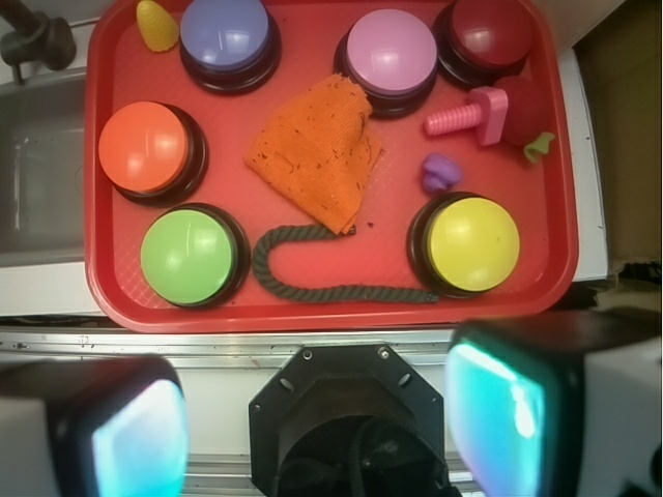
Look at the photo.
Query: Tell me the distance from the camera to the point at column 545, row 210. In m, please. Round it.
Result: ~0.30m
Query: Tell me the distance from the camera to the point at column 444, row 259. In m, please. Round it.
Result: ~0.26m
Query: Tell me the distance from the camera to the point at column 233, row 127. In m, please. Round it.
Result: ~0.31m
Query: Tell me the distance from the camera to the point at column 593, row 201. In m, please. Round it.
Result: ~0.30m
Query: Tell me the distance from the camera to the point at column 427, row 342. In m, please. Round it.
Result: ~0.30m
Query: Tell me the distance from the camera to the point at column 461, row 116. In m, please. Round it.
Result: ~0.28m
